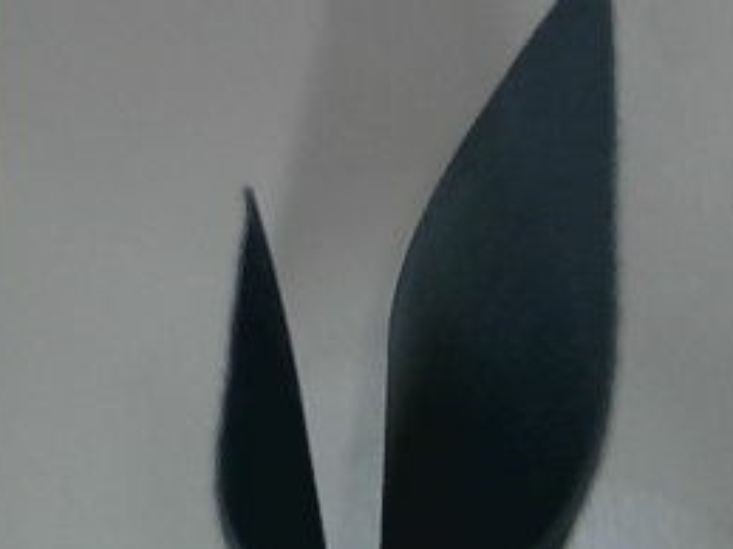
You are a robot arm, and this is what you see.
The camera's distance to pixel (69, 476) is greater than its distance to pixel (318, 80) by 5.9 cm.
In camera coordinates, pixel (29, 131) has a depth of 29.7 cm.
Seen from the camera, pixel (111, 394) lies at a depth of 32.4 cm.
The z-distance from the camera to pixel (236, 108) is 28.4 cm.
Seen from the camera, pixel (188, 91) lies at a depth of 28.5 cm.
